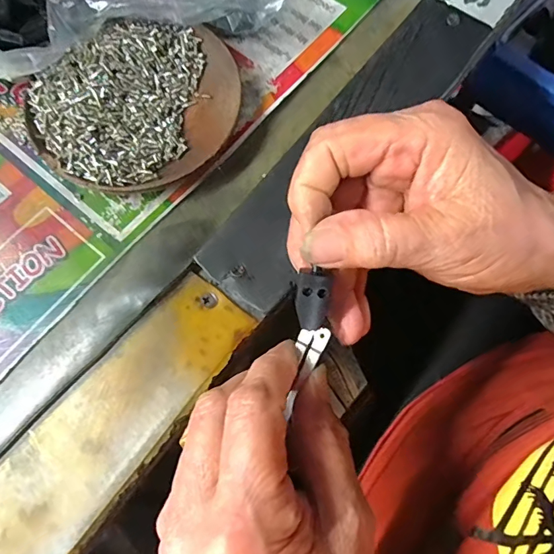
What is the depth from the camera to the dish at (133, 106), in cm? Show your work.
Opposite edges: (24, 106), (240, 106)
Physical span across the view ≈ 11.9 cm
Span in the image = 240 - 24 = 216 px
Focal length ≈ 450 px
Distance from the camera = focal length · physical span / span in the image = 450 · 11.9 / 216 = 24.8 cm
